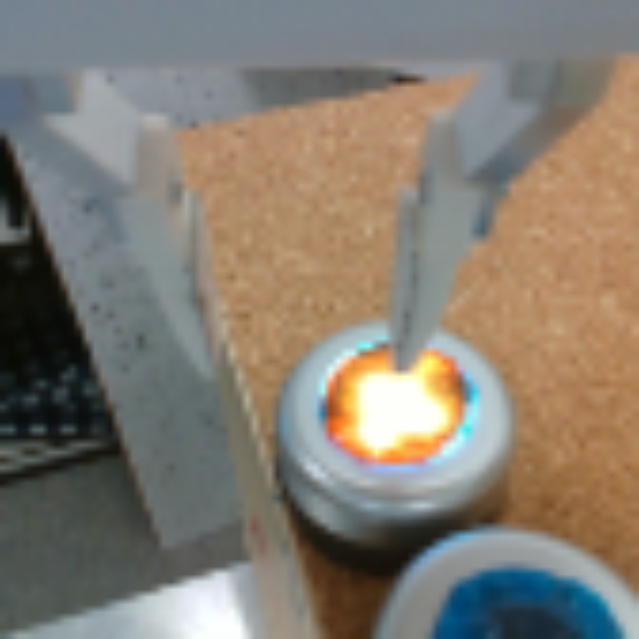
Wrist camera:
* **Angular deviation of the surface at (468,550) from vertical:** 81°
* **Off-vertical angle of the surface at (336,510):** 11°
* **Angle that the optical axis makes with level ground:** 48°
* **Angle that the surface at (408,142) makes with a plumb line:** 90°
